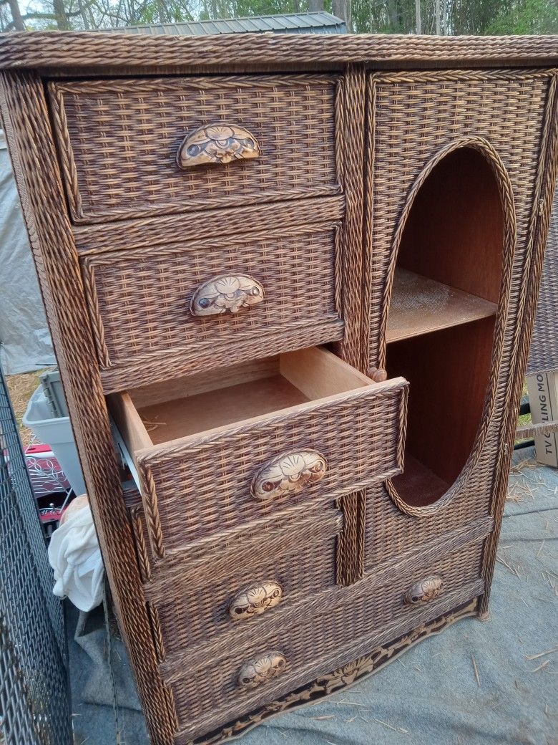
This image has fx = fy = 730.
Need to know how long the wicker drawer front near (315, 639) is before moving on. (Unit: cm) 72 centimetres
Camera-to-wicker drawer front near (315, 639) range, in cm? 159 centimetres
